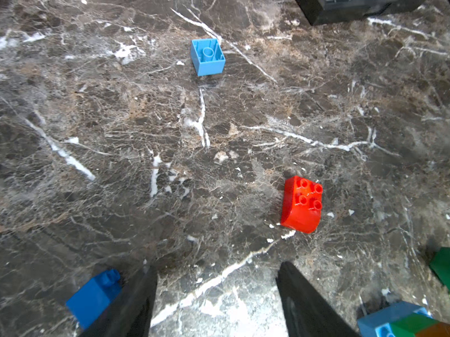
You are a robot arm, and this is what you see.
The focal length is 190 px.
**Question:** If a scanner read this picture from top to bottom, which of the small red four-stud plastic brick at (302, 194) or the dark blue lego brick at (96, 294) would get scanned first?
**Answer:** The small red four-stud plastic brick.

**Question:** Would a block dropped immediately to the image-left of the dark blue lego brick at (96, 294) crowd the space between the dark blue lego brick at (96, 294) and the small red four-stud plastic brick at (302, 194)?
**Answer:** No.

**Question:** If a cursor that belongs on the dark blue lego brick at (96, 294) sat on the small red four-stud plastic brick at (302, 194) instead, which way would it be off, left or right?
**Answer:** Right.

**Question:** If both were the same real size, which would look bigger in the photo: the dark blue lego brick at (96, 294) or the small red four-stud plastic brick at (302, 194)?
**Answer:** The dark blue lego brick.

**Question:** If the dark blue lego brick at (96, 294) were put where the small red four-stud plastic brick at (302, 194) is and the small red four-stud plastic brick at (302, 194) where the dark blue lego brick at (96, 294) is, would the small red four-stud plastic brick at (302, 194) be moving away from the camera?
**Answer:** No.

